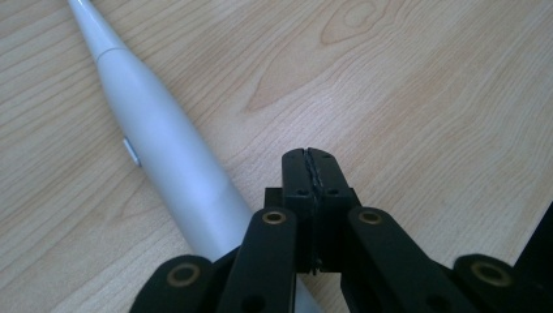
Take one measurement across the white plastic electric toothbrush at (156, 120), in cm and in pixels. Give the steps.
Actual size ≈ 2.7 cm
Endpoints: (124, 142), (179, 106)
Apparent size = √((179 − 124)² + (142 − 106)²) = 66 px
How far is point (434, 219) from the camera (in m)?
0.12
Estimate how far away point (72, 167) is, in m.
0.12
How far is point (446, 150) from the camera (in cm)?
13.4
